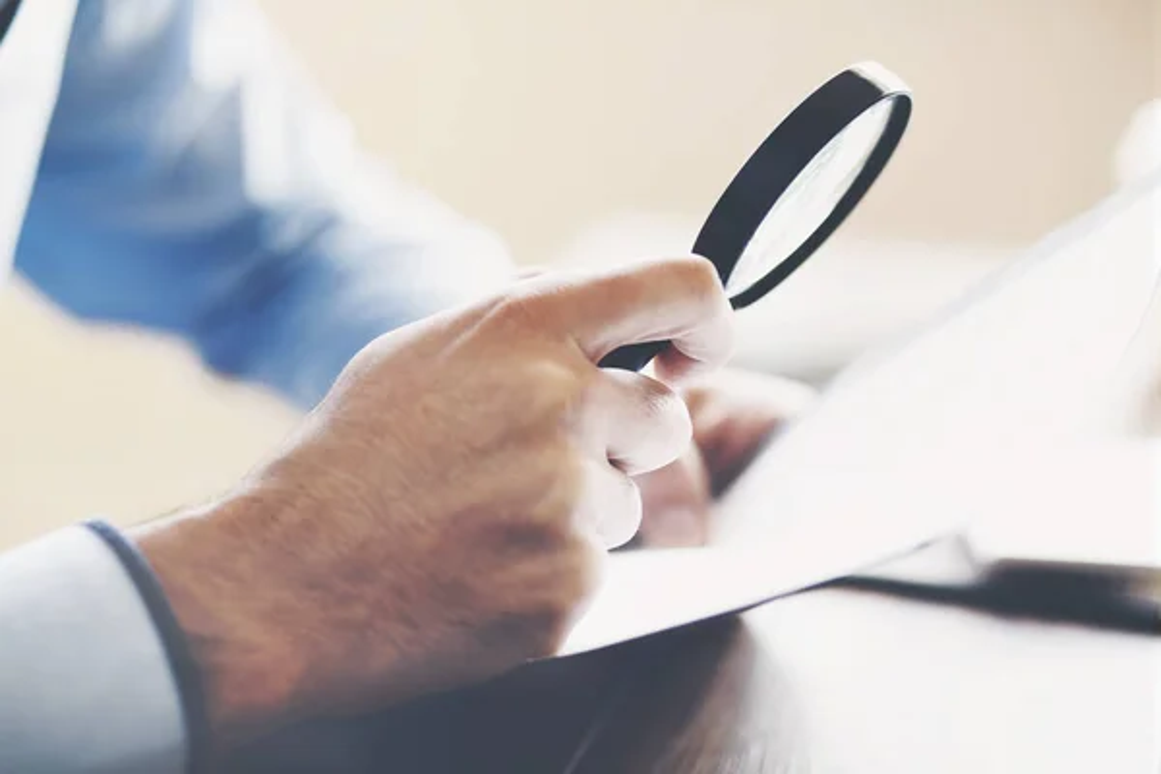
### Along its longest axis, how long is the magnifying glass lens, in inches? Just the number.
2.7

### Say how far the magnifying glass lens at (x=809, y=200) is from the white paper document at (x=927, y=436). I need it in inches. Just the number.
3.2

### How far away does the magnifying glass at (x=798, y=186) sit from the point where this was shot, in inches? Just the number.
19.0

